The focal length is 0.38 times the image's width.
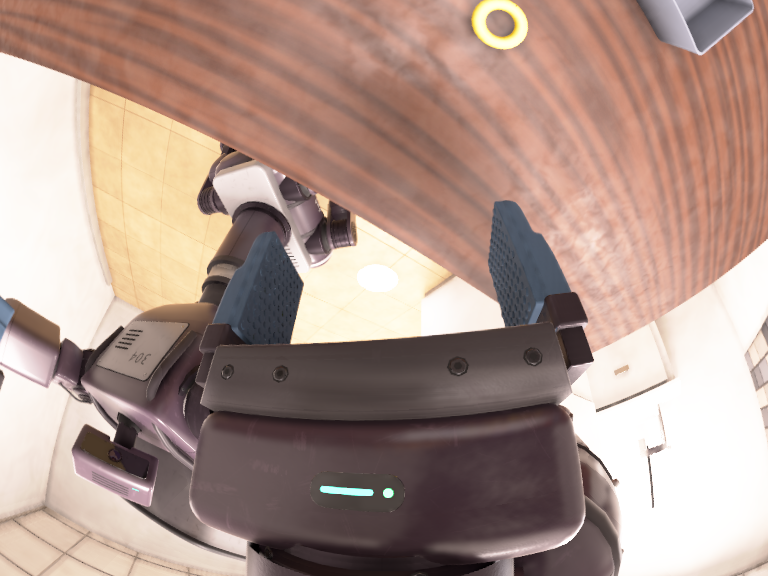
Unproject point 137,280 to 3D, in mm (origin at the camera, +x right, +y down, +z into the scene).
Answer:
(-2434, -74, 2136)

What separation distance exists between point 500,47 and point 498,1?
50 millimetres

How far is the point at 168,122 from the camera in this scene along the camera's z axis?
3.361 feet

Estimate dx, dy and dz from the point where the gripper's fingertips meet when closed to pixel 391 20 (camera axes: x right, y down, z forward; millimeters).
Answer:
(6, -241, 67)

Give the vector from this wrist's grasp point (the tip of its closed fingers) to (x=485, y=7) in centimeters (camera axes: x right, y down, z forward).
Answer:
(9.3, -24.0, 3.6)

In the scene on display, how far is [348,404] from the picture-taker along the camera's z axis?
6.0 centimetres

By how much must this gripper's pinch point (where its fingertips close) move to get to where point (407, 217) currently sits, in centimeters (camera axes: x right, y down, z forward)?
(3.2, -7.9, 26.5)

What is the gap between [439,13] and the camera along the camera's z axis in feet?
0.611

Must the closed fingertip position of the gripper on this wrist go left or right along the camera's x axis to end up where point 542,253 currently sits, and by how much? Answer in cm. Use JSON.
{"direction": "right", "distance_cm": 5.1}

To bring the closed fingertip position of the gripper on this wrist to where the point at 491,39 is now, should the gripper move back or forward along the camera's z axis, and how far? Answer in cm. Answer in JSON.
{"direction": "forward", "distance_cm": 6.1}

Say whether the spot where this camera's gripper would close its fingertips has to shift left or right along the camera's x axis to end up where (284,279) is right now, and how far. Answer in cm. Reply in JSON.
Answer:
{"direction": "left", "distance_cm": 4.7}

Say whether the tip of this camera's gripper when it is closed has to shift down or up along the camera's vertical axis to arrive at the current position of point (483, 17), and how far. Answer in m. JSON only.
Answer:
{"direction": "up", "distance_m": 0.234}

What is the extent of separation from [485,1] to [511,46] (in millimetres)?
53

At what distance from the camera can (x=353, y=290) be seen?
2.008m

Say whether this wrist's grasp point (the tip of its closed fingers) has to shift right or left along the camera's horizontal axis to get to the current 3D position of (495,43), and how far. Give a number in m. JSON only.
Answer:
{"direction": "right", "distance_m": 0.106}

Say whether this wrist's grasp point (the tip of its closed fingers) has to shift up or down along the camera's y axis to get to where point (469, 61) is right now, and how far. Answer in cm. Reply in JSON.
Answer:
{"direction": "up", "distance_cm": 21.2}

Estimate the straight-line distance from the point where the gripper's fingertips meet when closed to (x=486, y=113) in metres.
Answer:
0.249

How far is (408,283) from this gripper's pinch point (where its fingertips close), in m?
1.785

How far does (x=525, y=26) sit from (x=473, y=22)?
0.052m

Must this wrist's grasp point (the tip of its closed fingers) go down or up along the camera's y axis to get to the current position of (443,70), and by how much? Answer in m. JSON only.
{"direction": "up", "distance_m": 0.205}
